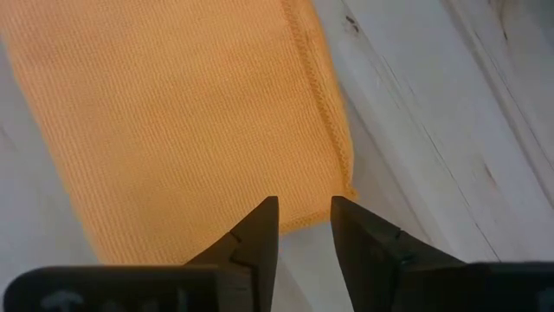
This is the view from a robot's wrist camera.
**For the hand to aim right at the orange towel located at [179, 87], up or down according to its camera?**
up

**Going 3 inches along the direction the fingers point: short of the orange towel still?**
no

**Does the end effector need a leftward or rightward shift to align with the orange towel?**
left

